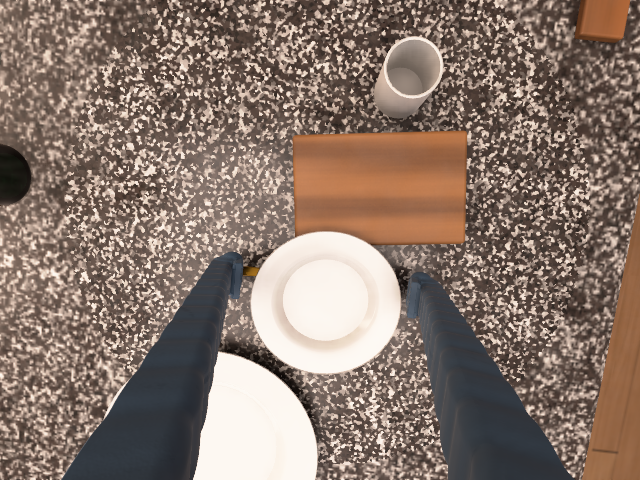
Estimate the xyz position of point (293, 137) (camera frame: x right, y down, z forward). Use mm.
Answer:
(-30, -117, 288)

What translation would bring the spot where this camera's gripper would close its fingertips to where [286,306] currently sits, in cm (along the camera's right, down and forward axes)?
(-4.8, 3.4, 1.6)

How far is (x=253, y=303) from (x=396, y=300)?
0.170m

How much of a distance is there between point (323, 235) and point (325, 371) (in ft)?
0.562

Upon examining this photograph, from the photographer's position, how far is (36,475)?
0.348m

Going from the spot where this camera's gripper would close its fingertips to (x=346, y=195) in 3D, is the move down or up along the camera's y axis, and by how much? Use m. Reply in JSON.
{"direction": "up", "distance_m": 0.100}

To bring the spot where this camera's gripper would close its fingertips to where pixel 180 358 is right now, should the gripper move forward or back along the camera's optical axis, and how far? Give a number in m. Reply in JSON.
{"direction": "back", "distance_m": 0.209}

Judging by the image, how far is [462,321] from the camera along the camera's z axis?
16.1 centimetres

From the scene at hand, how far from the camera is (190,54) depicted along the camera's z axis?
30.4 cm

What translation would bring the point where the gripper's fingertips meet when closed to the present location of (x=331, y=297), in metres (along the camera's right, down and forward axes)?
(0.009, 0.023, 0.015)

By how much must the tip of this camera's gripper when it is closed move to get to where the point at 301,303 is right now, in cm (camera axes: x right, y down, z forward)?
(-2.9, 3.1, 1.6)

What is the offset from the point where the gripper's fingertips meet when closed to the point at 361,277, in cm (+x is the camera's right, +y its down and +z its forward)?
(4.5, -0.3, 1.0)

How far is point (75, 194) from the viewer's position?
319 mm

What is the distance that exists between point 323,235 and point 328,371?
0.562ft

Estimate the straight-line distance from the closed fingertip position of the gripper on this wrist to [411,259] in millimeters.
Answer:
115

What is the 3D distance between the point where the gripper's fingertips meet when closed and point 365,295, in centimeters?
5.7

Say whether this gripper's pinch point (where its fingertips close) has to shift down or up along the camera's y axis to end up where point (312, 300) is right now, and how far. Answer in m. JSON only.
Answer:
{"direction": "down", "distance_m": 0.027}

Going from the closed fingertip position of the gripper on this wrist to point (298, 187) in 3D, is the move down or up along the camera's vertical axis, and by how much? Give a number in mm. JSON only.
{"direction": "up", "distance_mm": 109}

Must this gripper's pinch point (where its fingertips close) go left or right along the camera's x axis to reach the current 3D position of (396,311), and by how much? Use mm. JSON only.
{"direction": "right", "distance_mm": 86}

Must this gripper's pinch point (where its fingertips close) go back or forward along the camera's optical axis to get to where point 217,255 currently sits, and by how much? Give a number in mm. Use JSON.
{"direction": "forward", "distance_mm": 23}
